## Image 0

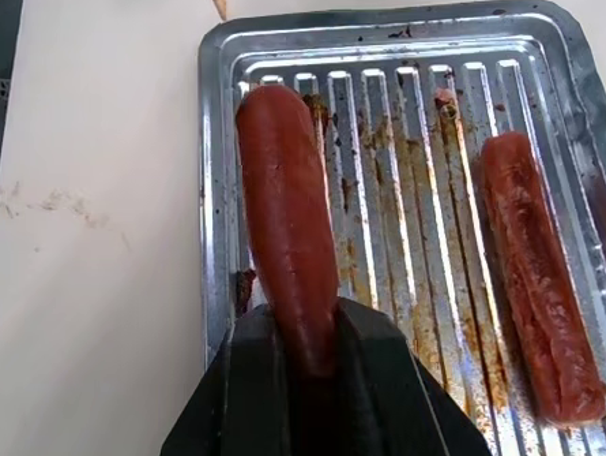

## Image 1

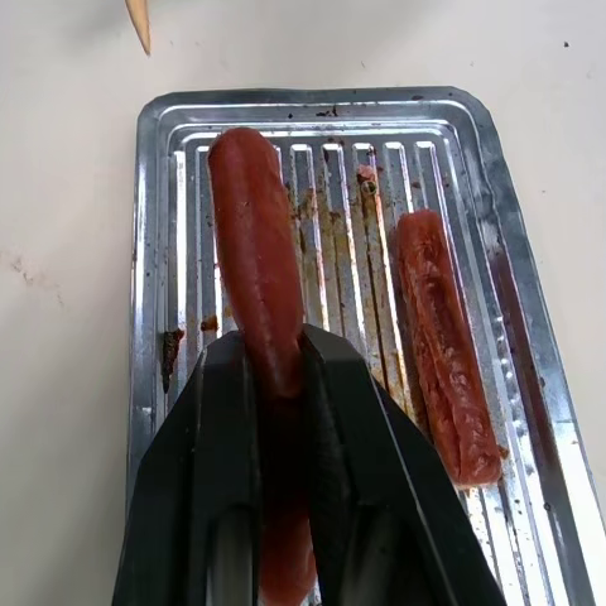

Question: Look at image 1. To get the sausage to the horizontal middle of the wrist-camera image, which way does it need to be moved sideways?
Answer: left

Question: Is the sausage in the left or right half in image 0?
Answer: right

